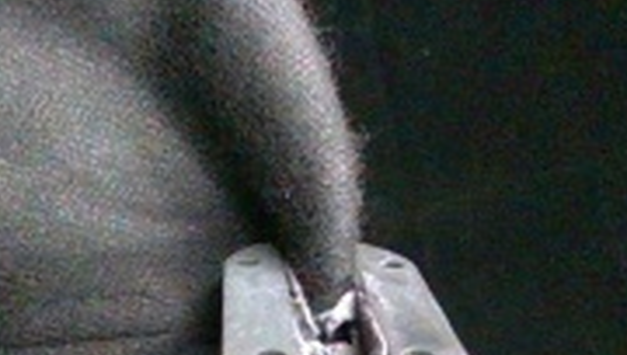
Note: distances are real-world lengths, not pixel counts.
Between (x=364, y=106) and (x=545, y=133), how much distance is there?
1.017ft

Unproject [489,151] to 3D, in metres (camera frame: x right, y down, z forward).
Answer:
(0.280, -0.039, 1.261)

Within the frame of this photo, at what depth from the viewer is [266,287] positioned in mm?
98

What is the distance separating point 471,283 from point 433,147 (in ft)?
0.785

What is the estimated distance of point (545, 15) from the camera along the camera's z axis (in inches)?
46.99

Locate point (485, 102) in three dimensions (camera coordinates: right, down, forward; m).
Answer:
(0.271, -0.115, 1.253)

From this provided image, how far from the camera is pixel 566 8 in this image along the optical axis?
1178 mm

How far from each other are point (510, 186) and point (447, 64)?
221 mm

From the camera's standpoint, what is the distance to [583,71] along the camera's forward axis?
1178 mm

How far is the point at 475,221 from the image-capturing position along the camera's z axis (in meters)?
1.285

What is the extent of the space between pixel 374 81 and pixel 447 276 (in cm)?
35.9

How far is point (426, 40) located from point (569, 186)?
0.327 m

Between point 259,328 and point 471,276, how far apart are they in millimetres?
1251

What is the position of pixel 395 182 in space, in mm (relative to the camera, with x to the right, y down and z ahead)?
(140, 12, 1346)

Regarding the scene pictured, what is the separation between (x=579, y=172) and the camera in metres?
1.196

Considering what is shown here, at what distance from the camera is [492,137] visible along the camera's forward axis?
4.115ft

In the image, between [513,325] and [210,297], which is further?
[513,325]

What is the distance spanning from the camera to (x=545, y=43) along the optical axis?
1199 millimetres

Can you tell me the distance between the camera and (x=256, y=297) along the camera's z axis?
0.094 metres
